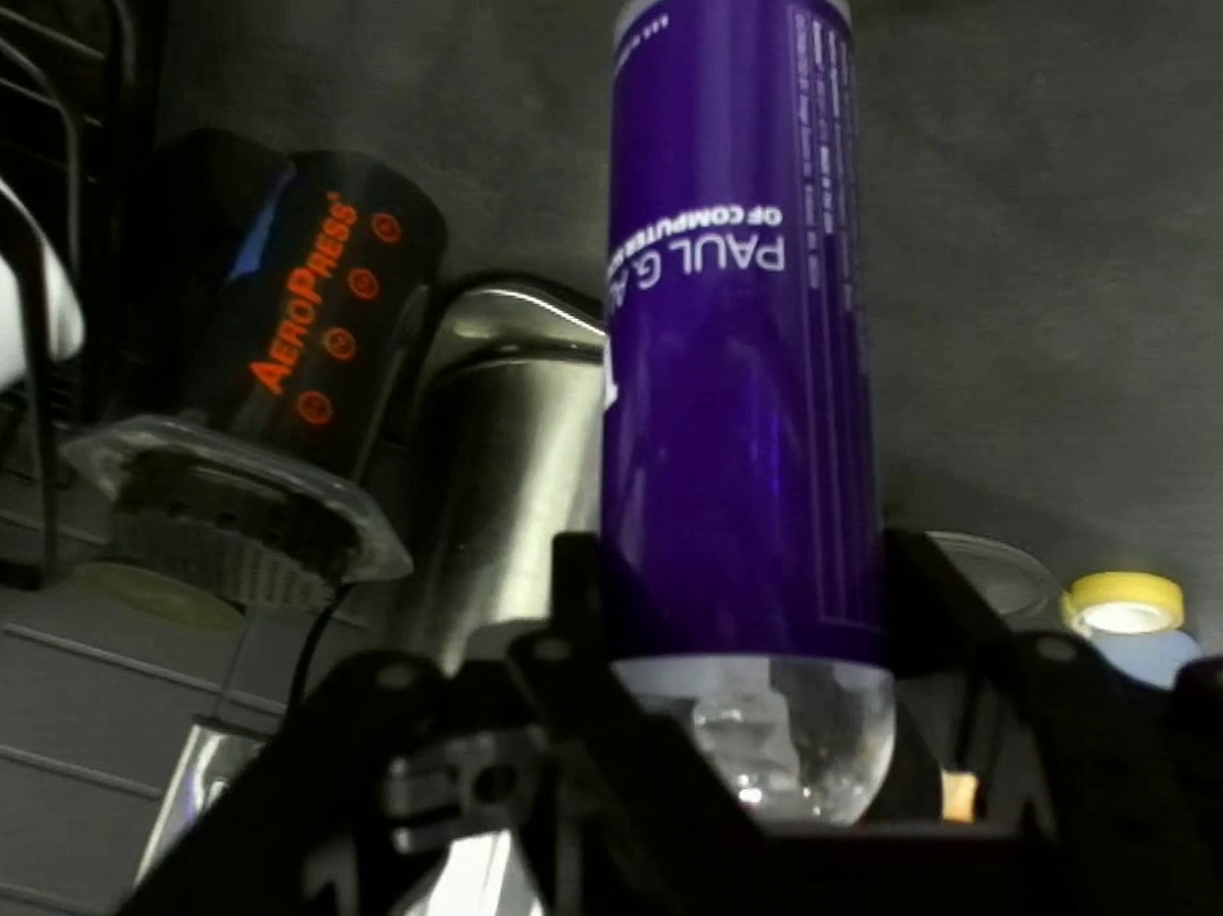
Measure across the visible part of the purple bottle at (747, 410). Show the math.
Real size ≈ 3.8 cm
Endpoints: (605, 420), (870, 403)
Size in the image = √((870 - 605)² + (420 - 403)²) = 266 px
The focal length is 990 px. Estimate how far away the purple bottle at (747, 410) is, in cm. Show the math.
Depth = focal length × real size / size in the image = 990 × 3.8 / 266 = 14.1 cm
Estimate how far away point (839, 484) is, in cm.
13.4
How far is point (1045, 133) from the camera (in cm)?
26.1
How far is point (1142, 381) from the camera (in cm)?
33.6
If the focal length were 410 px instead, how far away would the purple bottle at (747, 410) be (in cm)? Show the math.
Depth = focal length × real size / size in the image = 410 × 3.8 / 266 = 5.9 cm
